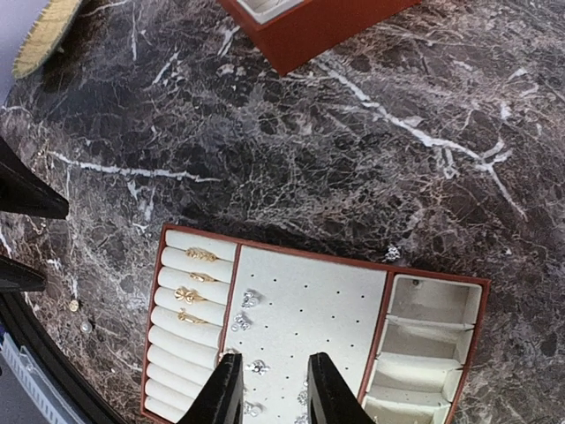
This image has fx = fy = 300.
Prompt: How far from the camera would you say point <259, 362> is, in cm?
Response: roughly 16.8 cm

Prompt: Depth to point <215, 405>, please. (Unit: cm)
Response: roughly 6.3 cm

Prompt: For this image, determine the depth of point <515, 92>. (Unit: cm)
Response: roughly 16.5 cm

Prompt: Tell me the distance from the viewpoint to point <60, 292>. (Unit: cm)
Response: roughly 25.9 cm

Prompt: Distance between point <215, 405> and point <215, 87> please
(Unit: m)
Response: roughly 0.233 m

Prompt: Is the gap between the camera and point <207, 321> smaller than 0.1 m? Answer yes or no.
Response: no

